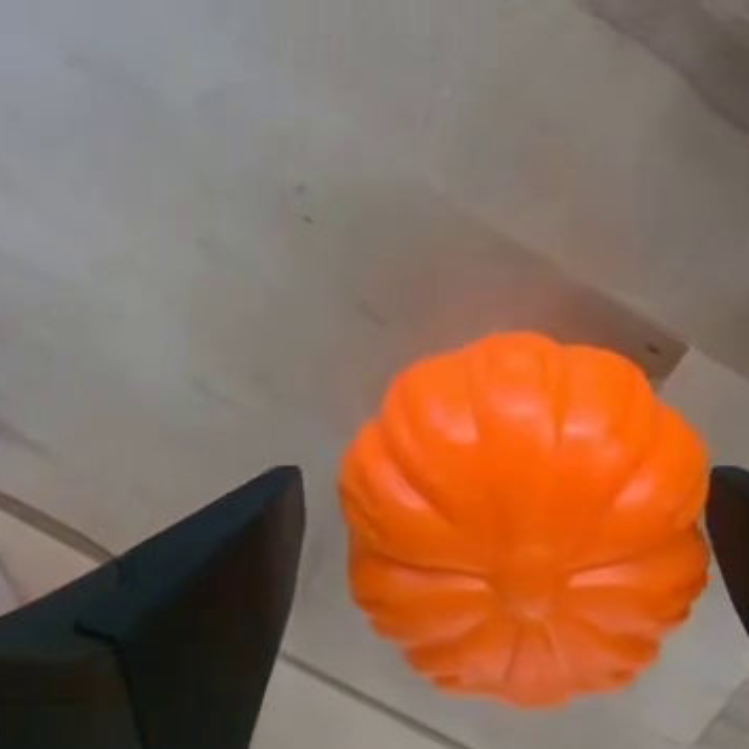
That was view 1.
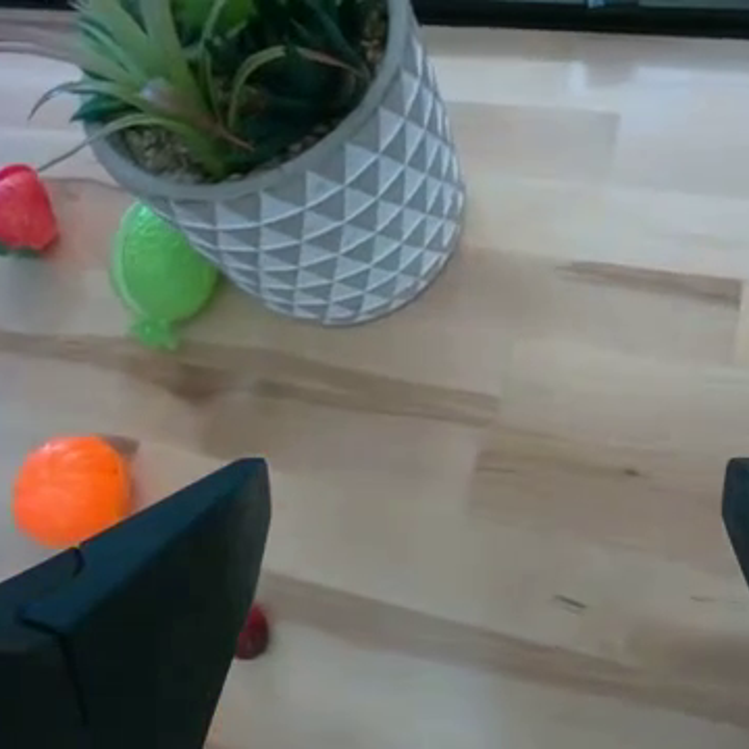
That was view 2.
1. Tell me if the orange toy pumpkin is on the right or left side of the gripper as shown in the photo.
left
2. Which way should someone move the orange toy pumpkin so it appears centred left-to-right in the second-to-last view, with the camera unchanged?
left
